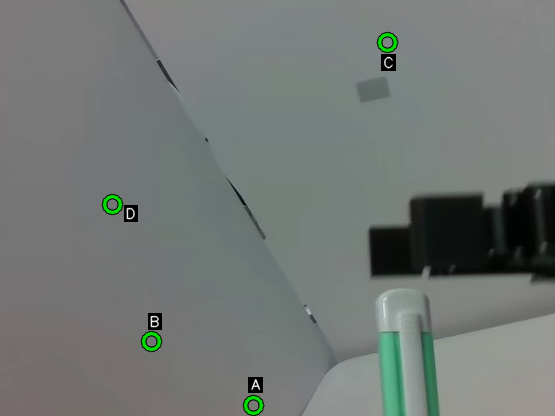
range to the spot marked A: 649mm
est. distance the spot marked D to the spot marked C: 287mm
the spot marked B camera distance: 580mm
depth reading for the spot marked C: 594mm
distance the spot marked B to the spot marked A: 134mm
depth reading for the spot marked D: 595mm
